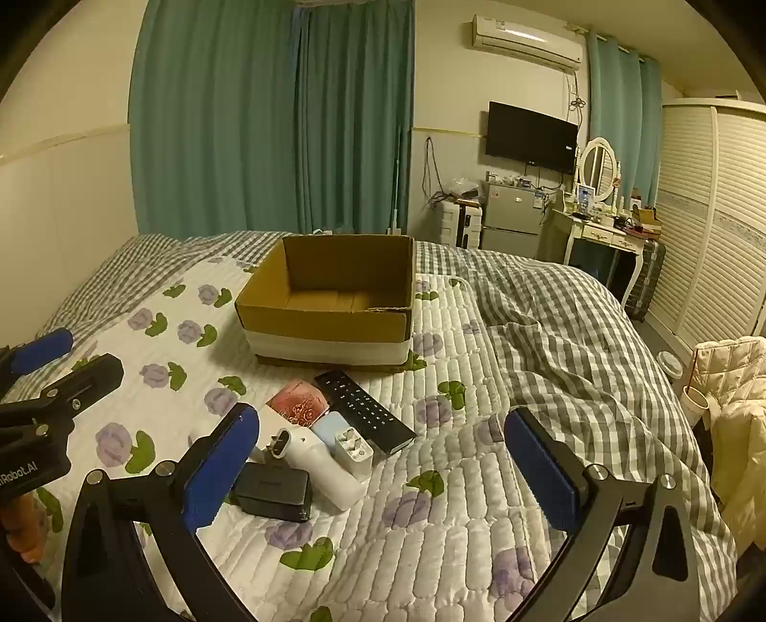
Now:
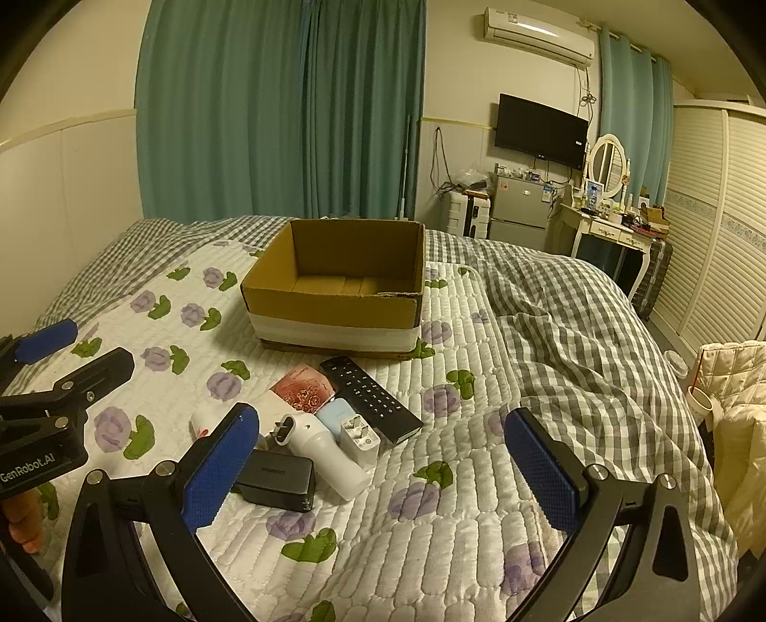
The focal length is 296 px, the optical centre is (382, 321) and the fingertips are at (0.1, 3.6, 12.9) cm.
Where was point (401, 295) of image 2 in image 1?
[391, 310]
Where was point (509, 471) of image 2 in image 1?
[497, 478]
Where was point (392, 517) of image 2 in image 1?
[385, 526]
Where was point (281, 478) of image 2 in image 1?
[278, 490]
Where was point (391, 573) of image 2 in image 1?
[385, 579]
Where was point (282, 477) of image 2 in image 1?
[279, 489]
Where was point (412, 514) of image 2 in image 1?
[405, 522]
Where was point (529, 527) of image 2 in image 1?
[517, 532]
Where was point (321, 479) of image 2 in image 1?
[317, 490]
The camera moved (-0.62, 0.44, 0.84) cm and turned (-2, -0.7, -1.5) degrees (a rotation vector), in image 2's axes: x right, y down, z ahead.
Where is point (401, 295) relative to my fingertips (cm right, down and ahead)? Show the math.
Match in image 1: (391, 310)
Lens distortion: small
With the camera's turn undone = (391, 310) rotated by (2, 0.7, 1.5) degrees = (395, 300)
Shift in x = 395 - 401 = -6 px, too small to triangulate
Depth by eye ~ 31.7 cm
Right of the camera = (x - centre x) * depth / focal length = (401 - 382) * 31.7 / 296 = 2.0 cm
Down from the camera = (y - centre y) * depth / focal length = (295 - 321) * 31.7 / 296 = -2.8 cm
Offset = (right, down, depth) - fingertips = (2.0, -2.8, 31.7) - (0.1, 3.6, 12.9) = (1.9, -6.4, 18.8) cm
Between the fingers? no
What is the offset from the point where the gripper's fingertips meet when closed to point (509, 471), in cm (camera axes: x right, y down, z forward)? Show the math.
Match in image 1: (497, 478)
Lens distortion: too large to triangulate
Depth by eye ~ 17.6 cm
Right of the camera ~ 8.9 cm
Down from the camera ~ 10.6 cm
Offset = (right, down, depth) - fingertips = (8.9, 10.6, 17.6) - (0.1, 3.6, 12.9) = (8.8, 7.0, 4.7) cm
Between the fingers? no
